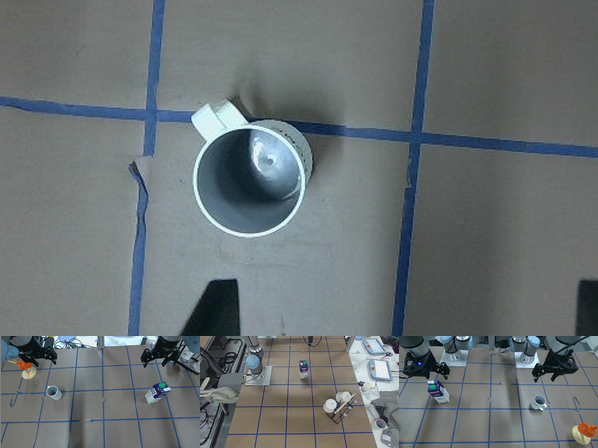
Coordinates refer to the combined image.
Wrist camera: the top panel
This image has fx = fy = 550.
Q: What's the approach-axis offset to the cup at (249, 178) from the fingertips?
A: approximately 333 mm
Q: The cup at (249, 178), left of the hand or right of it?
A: left
